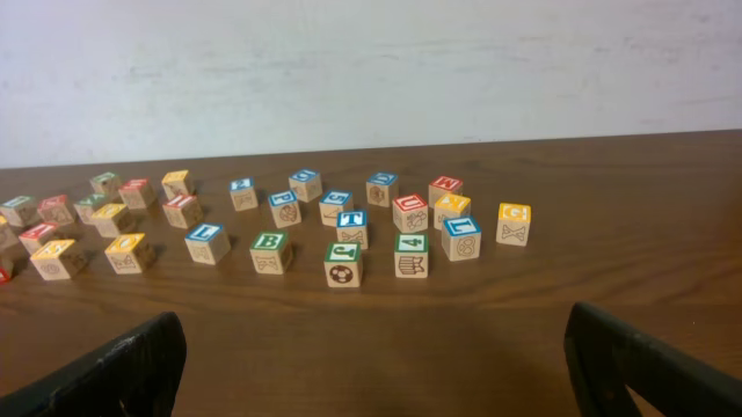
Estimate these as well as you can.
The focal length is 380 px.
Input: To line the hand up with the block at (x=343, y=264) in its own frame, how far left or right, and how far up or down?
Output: left 0.022 m, down 0.115 m
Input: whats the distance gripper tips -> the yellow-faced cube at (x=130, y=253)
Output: 0.367 m
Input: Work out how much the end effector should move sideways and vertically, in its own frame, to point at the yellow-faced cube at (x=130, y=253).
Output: left 0.239 m, down 0.127 m
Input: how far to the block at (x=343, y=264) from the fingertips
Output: 0.242 m
